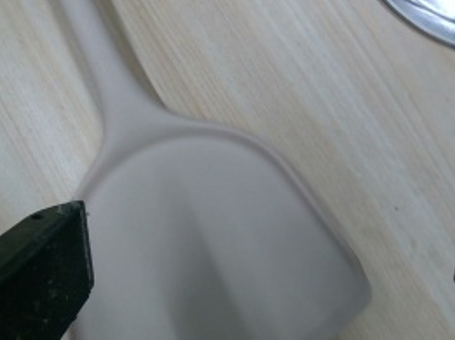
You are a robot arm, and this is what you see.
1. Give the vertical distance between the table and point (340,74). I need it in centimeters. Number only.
0.0
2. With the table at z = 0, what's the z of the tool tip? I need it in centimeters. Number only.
4.3
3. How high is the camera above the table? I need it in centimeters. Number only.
15.6
